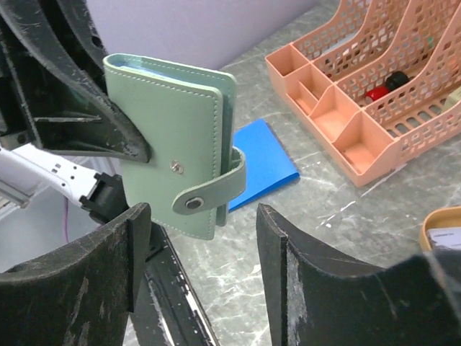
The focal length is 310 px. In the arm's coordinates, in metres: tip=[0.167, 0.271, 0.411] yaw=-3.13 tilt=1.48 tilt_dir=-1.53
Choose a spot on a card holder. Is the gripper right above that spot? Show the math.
Card holder: pixel (171, 137)
Going straight down, the gripper lands at: (296, 330)
Error right in the image ≈ -0.018 m
Error up in the image ≈ 0.043 m
Image right, in the arm's axes = (cos(yaw), sin(yaw)) = (cos(-3.13), sin(-3.13)) = (-1.000, -0.012)
Image up, in the arm's axes = (-sin(yaw), cos(yaw)) = (0.012, -1.000)
Move = error right · image right + error up · image up = -0.018 · (-1.000, -0.012) + 0.043 · (0.012, -1.000) = (0.019, -0.043) m
Target = tip + move = (0.167, 0.271) + (0.019, -0.043) = (0.186, 0.228) m
Length of the move = √(0.019² + (-0.043)²) = 0.047 m
Lined up (within 0.02 m)? 0.047 ≥ 0.02, so no
